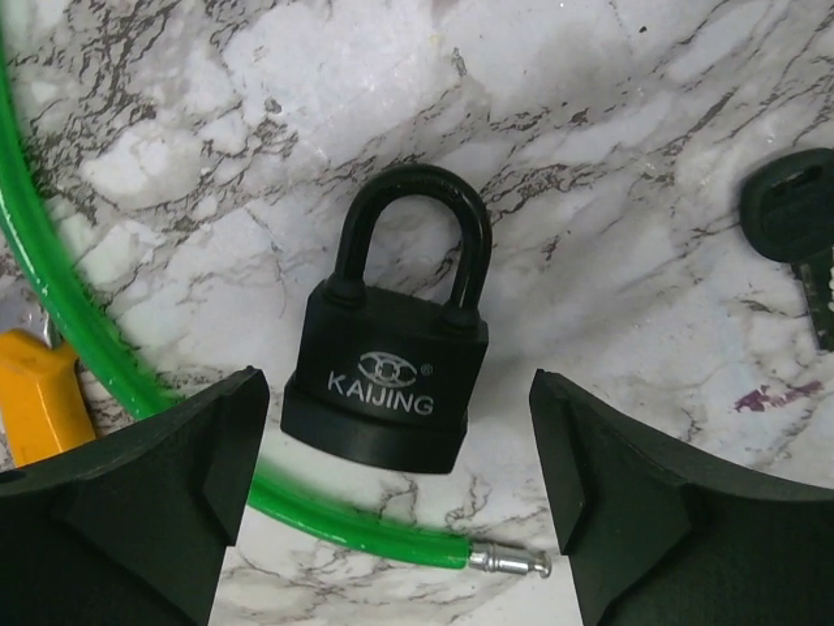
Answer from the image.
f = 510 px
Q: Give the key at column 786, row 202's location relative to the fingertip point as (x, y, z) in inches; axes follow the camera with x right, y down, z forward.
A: (4.0, -1.9, -0.7)
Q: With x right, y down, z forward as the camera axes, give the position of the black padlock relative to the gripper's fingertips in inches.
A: (-0.2, 0.1, -0.1)
